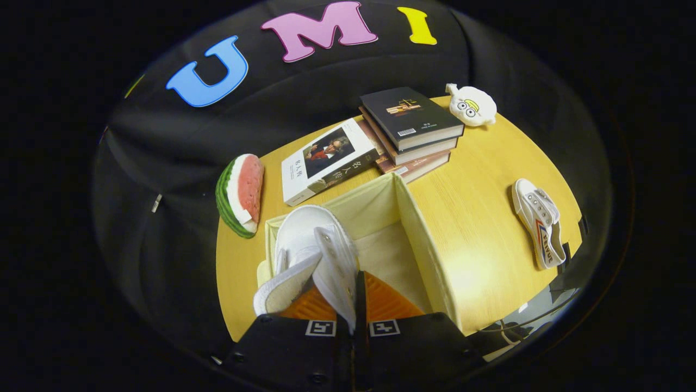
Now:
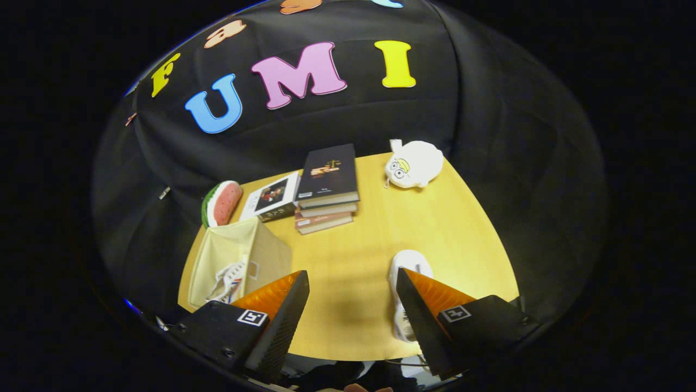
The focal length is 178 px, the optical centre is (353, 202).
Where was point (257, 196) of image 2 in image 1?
[299, 160]
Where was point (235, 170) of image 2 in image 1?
[247, 142]
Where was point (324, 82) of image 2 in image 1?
[354, 34]
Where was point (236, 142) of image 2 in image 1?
[242, 110]
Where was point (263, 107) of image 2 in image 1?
[278, 61]
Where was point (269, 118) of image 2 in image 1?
[286, 73]
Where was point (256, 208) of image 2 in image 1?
[309, 173]
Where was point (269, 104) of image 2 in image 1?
[287, 57]
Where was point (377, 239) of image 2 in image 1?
[483, 177]
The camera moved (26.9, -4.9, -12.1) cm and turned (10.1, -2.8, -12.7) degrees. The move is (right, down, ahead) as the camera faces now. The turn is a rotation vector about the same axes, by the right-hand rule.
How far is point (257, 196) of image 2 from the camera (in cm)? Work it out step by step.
In image 1: (299, 160)
Lens distortion: too large to triangulate
Estimated depth ≈ 62.1 cm
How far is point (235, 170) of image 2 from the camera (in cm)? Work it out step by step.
In image 1: (247, 142)
Lens distortion: too large to triangulate
Estimated depth ≈ 77.6 cm
